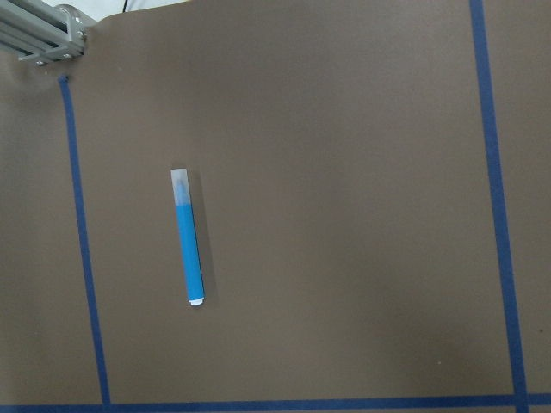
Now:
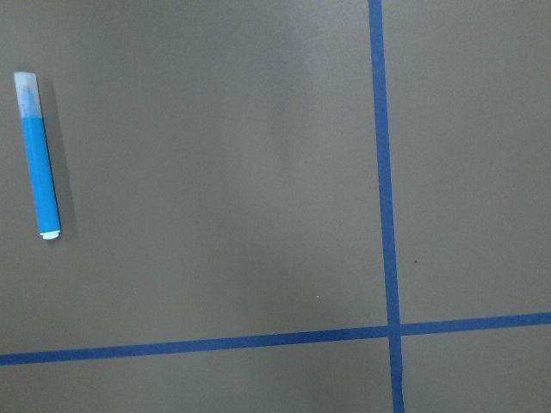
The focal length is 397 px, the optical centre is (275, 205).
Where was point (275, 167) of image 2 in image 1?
[394, 241]
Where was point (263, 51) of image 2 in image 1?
[379, 138]
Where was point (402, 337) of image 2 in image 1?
[529, 407]
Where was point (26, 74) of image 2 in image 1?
[179, 170]
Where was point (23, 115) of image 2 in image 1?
[177, 203]
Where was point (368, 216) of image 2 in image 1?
[488, 286]
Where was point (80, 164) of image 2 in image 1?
[221, 241]
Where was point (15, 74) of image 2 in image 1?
[172, 171]
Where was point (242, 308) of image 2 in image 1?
[366, 372]
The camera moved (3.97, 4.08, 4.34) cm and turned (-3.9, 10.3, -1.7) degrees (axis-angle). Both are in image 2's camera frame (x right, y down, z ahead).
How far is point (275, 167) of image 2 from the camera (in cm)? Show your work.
Match in image 1: (394, 241)
Lens distortion: small
Corrected for the turn = (394, 241) rotated by (3.9, -10.3, 1.7) degrees = (318, 215)
Shift in y = 215 − 167 = 48 px
Pixels from centre = 215 − 205 = 10 px
Depth = (focal length × move down − pixels from centre × move ahead) ÷ shift = (397 × 4.08 − 10 × 4.34) ÷ 48 = (1619.76 − 43.4) ÷ 48 = 1576.36 ÷ 48 = 32.8 cm
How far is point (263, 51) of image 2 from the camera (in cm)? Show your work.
Match in image 1: (379, 138)
Lens distortion: small
Corrected for the turn = (379, 138) rotated by (3.9, -10.3, 1.7) degrees = (309, 114)
Shift in y = 114 − 51 = 63 px
Pixels from centre = 114 − 205 = -91 px
Depth = (focal length × move down − pixels from centre × move ahead) ÷ shift = (397 × 4.08 − (-91) × 4.34) ÷ 63 = (1619.76 − (-394.94)) ÷ 63 = 2014.7 ÷ 63 = 32.0 cm
